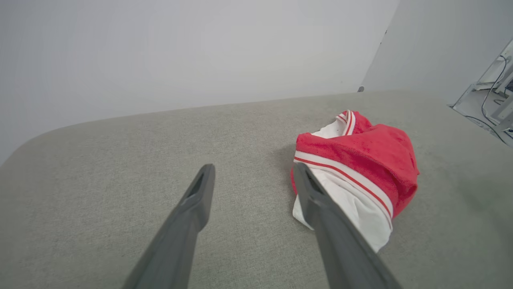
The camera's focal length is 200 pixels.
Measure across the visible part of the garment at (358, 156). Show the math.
True size ≈ 18.6 cm
Edge pixels: (329, 124), (404, 207)
Size in the image = √((404 − 329)² + (207 − 124)²) = 112 px
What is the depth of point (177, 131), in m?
0.371
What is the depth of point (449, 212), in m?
0.285
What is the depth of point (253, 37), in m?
0.511
